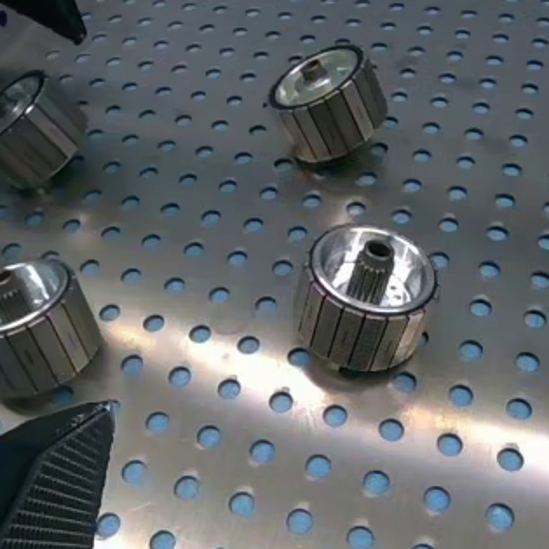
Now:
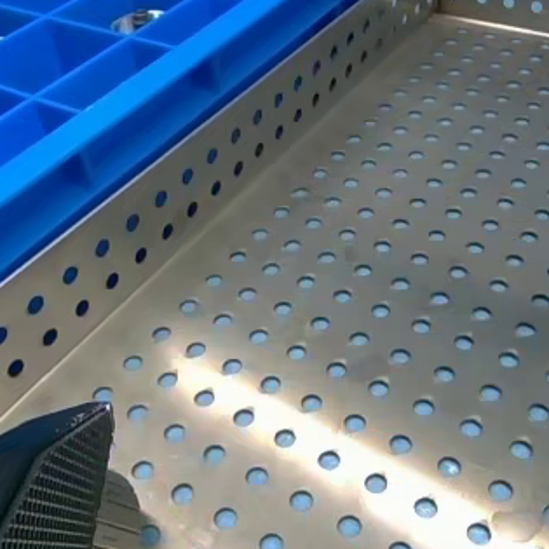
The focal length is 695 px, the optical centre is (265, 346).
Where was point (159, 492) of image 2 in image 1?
out of view
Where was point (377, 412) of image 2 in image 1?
[109, 253]
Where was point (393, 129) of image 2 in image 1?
[122, 1]
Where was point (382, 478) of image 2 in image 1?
[115, 307]
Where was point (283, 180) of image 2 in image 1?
[16, 65]
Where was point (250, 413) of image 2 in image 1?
out of view
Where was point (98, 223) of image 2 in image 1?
out of view
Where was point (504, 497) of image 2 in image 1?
[224, 300]
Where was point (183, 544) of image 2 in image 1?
out of view
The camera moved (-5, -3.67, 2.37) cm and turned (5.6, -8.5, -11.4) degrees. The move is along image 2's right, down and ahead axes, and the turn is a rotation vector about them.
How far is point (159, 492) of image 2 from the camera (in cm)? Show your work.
Match in image 1: out of view, so can't triangulate
Estimated depth ≈ 21.4 cm
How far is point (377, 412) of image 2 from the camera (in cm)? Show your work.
Match in image 1: (109, 253)
Lens distortion: small
Without the rotation = (109, 253) rotated by (-5.6, 8.5, 11.4) degrees = (229, 304)
Shift in x = 229 − 377 = -148 px
Pixels from centre = 229 − 265 = -36 px
Depth = (focal length × move right − pixels from centre × move ahead) / shift = (695 × (-5) − (-36) × 2.37) / (-148) = (-3475 − (-85.32)) / (-148) = -3389.68 / (-148) = 22.9 cm
